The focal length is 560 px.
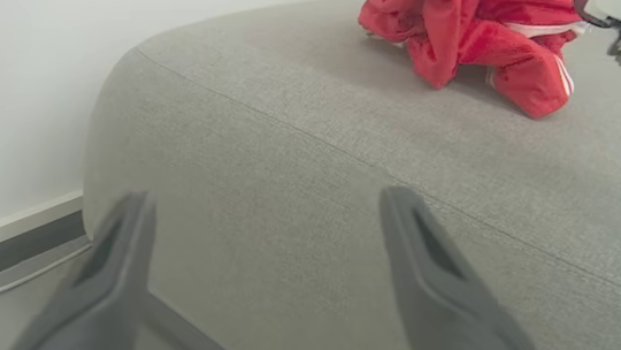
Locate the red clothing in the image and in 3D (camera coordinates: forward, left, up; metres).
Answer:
(462, 2), at (0.440, -0.120, 0.135)

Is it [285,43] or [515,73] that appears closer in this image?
[515,73]

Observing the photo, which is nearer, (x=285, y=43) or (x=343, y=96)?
(x=343, y=96)

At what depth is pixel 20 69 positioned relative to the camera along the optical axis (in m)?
0.596

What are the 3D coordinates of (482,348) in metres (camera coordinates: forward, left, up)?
(0.072, -0.022, -0.022)

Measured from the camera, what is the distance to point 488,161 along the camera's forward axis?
396 millimetres

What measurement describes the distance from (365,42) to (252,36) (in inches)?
4.29

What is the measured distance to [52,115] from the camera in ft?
2.172

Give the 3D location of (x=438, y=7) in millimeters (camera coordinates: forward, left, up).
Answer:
(440, -101, 131)

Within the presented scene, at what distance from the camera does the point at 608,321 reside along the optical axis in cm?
33.1

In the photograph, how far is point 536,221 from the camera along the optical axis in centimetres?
36.1

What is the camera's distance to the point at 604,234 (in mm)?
355

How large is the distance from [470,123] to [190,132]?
0.226 m

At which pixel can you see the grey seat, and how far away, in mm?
(462, 184), 382 mm

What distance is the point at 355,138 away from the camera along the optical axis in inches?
16.36

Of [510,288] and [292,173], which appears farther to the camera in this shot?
[292,173]

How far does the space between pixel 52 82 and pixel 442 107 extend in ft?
1.490

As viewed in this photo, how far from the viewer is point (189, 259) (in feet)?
1.627
